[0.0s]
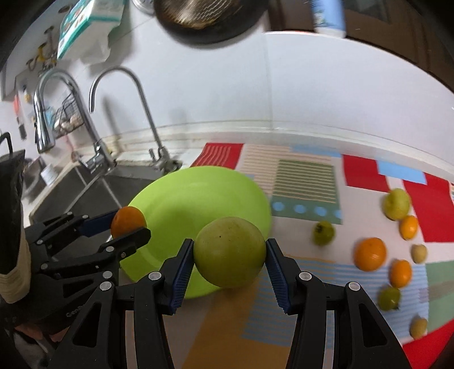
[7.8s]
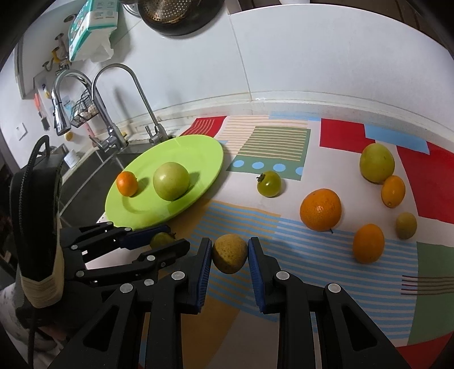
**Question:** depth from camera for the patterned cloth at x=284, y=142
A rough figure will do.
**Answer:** 27cm

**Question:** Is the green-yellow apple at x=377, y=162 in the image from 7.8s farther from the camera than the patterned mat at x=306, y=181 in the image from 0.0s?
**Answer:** Nope

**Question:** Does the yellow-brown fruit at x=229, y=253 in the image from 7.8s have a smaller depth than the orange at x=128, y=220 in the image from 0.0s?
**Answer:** Yep

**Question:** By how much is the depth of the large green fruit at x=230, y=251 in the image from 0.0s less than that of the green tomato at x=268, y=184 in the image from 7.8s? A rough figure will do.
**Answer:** 9cm

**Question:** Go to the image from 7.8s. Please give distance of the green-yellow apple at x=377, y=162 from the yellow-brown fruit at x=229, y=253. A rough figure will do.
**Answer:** 19cm

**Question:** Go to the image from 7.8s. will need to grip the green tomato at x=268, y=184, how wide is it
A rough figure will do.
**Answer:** 3cm

